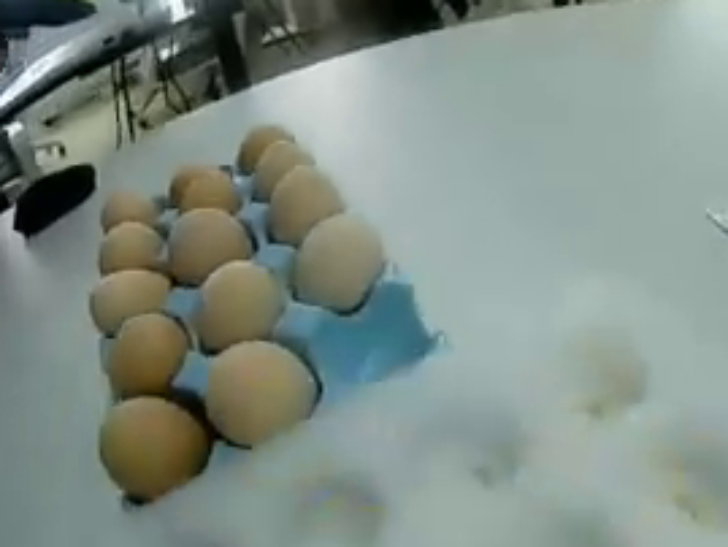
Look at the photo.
Need depth of the point at (483, 69) from the camera. Round it. Say it as you would aloud. -> Fifty centimetres.
Are the camera and the point at (629, 269) separated by more than 10 centimetres? True or false? -> True.
The point at (250, 158) vs the point at (139, 372): how much deeper into the scene is the first? Round it. Say it as you would aloud. -> Thirteen centimetres.
What's the distance from my viewpoint to the point at (420, 423)? Round it. Say it as you would aloud. -> Eighteen centimetres.
